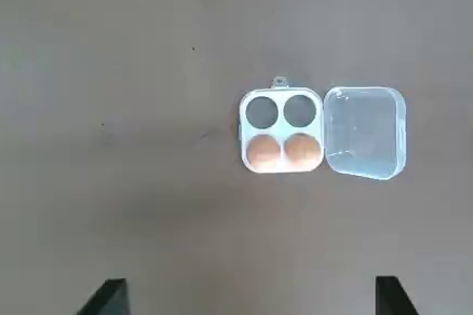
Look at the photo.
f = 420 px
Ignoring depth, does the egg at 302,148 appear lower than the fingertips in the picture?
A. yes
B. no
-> B.
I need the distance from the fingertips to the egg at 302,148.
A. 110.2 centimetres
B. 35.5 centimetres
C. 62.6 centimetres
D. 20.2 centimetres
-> B.
